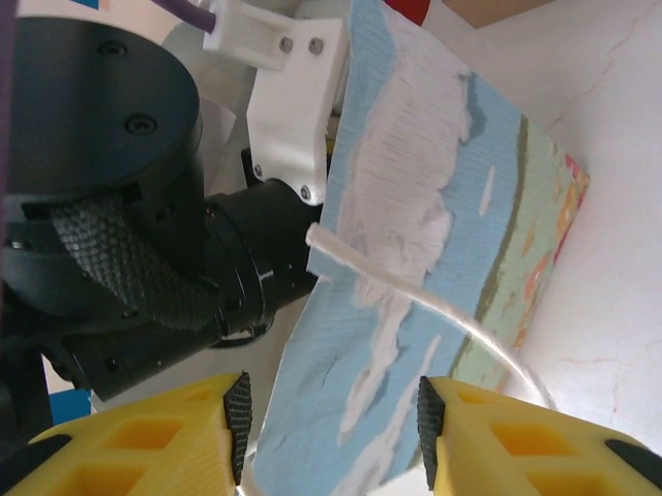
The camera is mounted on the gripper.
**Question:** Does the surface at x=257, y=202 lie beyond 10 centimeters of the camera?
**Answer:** yes

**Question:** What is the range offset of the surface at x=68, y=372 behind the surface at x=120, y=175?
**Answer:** 5.8 centimeters

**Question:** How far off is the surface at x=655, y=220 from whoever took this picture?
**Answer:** 26.5 centimeters

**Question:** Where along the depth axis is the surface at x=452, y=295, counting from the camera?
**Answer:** 20.9 centimeters

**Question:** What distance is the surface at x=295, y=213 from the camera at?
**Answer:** 16.5 centimeters

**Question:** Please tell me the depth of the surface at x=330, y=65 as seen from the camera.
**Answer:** 14.0 centimeters

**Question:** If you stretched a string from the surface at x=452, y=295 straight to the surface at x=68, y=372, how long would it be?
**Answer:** 16.9 centimeters

